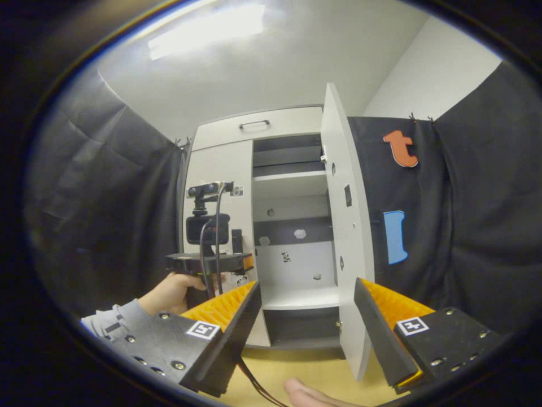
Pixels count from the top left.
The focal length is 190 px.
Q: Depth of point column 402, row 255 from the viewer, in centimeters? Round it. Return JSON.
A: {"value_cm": 72}
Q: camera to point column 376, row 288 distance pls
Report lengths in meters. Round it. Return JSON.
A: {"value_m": 0.11}
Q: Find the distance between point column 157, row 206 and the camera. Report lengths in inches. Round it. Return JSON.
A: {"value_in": 40}
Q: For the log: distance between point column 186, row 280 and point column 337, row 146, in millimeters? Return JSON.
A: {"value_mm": 413}
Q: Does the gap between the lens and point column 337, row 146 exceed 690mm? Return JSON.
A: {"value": false}
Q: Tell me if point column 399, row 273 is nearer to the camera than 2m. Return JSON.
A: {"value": true}
